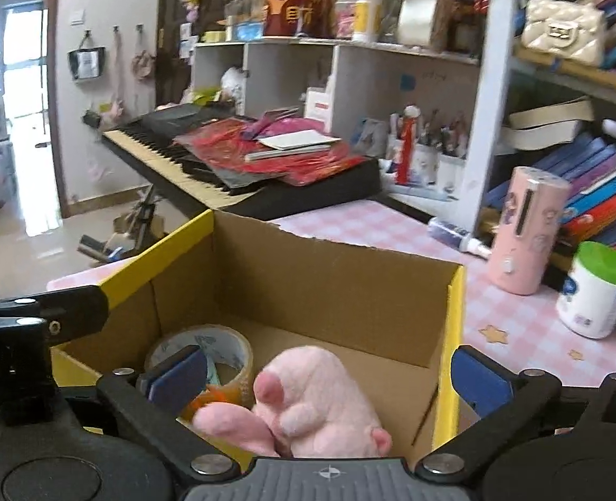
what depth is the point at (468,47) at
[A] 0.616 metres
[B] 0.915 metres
[A] 0.616 metres
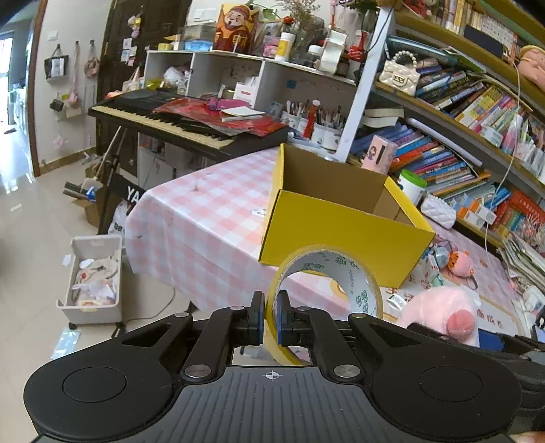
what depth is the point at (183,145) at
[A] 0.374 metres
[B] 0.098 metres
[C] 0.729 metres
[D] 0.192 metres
[C] 0.729 metres
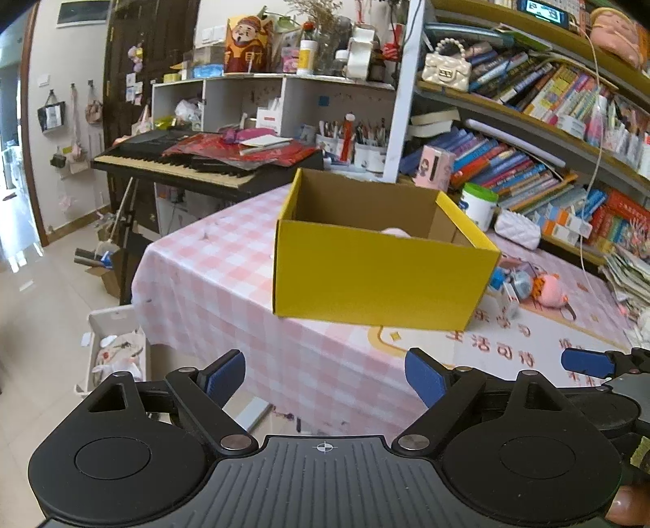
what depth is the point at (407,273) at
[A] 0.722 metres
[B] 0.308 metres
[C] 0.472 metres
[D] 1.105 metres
[B] 0.308 metres
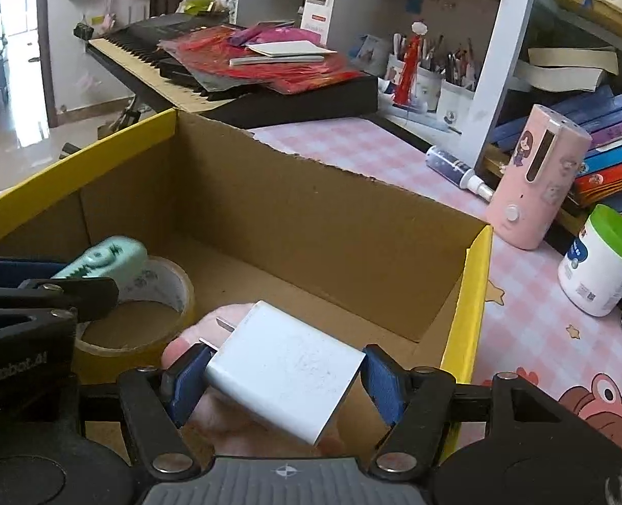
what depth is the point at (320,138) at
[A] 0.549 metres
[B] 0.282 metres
[A] 0.549 metres
